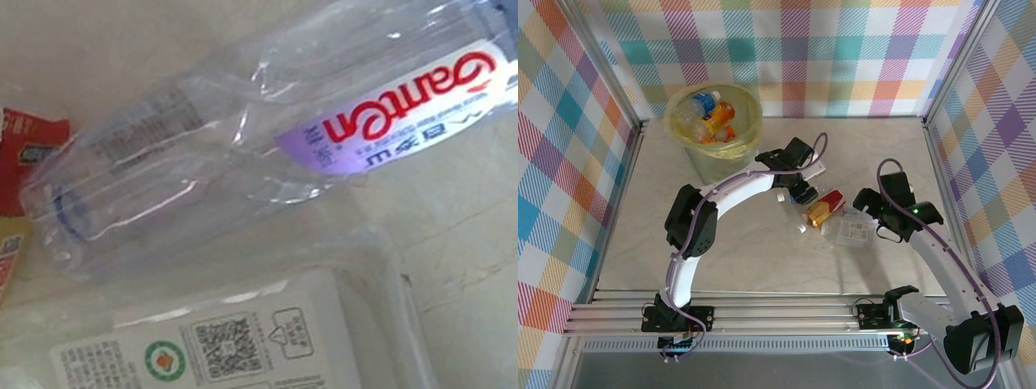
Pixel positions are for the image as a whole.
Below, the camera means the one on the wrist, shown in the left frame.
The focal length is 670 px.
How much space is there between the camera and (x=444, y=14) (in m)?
0.179

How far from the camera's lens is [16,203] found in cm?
22.4

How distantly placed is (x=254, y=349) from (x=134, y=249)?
0.053 m

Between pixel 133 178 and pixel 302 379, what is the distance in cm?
7.8

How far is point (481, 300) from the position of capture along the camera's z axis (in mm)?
229

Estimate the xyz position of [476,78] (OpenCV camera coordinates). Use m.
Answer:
(0.057, -0.031, 0.178)

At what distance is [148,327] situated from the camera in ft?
0.648

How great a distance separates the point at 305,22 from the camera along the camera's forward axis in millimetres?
193

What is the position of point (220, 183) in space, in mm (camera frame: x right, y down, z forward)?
(-12, -3, 201)

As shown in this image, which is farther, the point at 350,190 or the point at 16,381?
the point at 350,190

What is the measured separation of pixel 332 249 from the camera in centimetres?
23.6

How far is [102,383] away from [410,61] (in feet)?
0.426

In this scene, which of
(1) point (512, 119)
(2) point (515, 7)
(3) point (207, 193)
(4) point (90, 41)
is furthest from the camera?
(4) point (90, 41)

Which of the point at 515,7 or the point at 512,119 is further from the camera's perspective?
the point at 512,119

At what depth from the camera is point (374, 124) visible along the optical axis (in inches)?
7.24

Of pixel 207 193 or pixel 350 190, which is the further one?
pixel 350 190

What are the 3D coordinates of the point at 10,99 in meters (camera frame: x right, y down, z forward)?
(-0.102, -0.039, 0.265)

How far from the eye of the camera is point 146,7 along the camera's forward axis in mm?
251

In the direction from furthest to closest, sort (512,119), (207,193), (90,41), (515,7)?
1. (90,41)
2. (512,119)
3. (207,193)
4. (515,7)

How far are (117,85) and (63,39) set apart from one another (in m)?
0.031

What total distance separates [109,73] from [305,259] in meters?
0.104

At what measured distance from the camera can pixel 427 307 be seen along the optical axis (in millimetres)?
232
